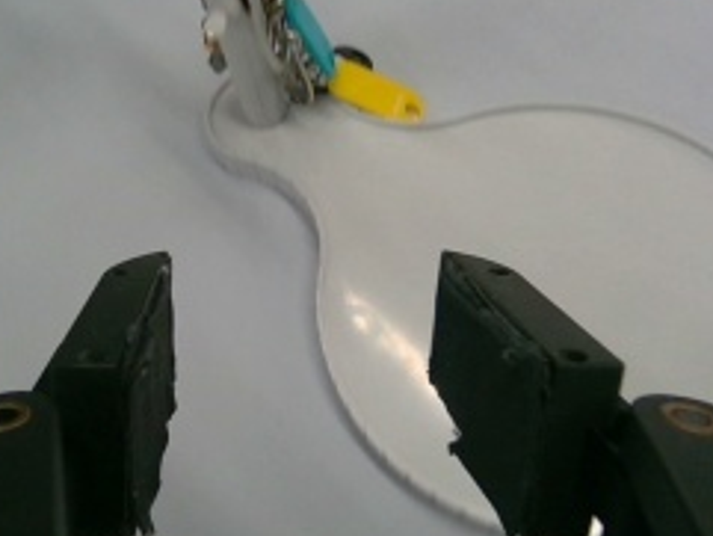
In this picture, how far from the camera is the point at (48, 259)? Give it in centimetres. 28.2
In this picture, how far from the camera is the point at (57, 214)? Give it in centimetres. 29.3
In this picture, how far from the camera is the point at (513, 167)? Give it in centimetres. 27.3
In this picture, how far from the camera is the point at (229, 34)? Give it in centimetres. 24.3
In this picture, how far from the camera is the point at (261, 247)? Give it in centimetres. 27.7
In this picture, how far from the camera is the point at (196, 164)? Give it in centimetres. 29.8
